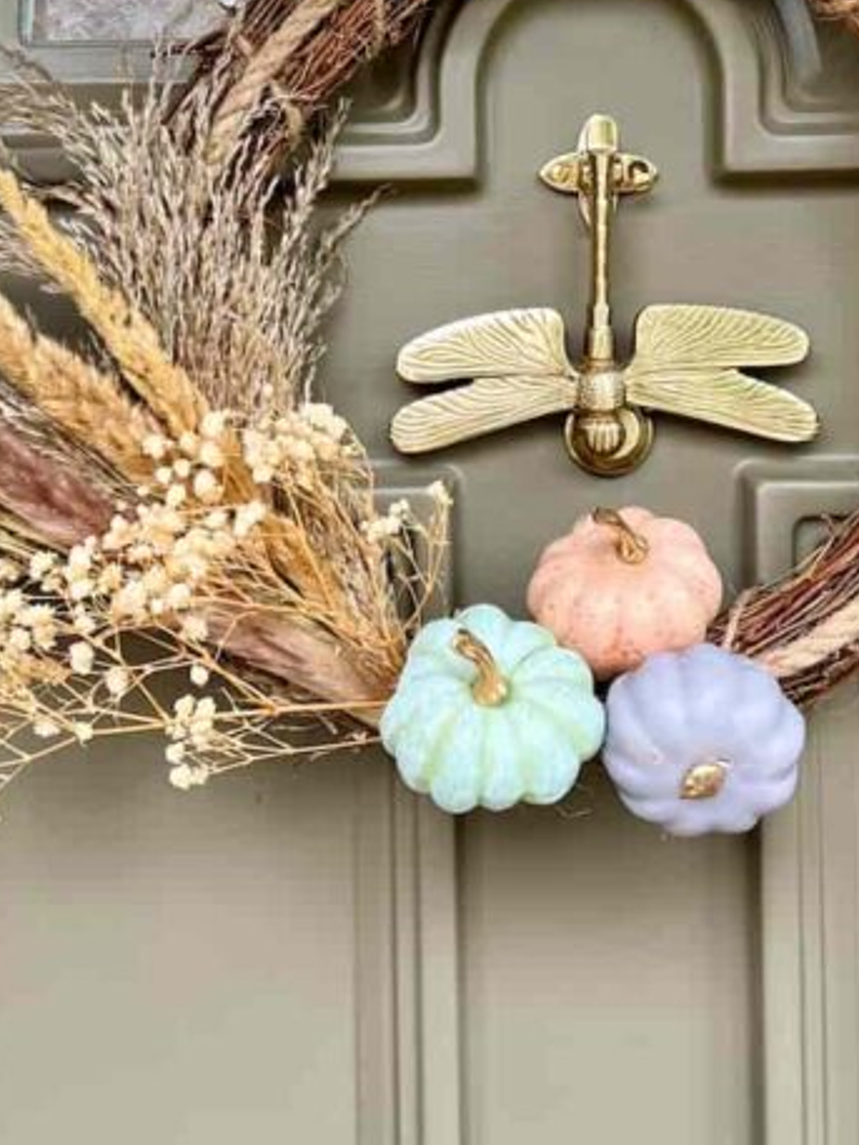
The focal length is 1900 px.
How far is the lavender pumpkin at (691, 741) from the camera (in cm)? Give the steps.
Opposite edges: (603, 740), (806, 740)
Actual size: about 7.8 cm
Size in pixels = 806 - 603 = 203 px
Depth = focal length * actual size / size in pixels = 1900 * 7.8 / 203 = 73.0 cm
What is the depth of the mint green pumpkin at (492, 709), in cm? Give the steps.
Opposite edges: (380, 718), (605, 718)
Actual size: about 8.6 cm
Size in pixels = 605 - 380 = 225 px
Depth = focal length * actual size / size in pixels = 1900 * 8.6 / 225 = 72.6 cm
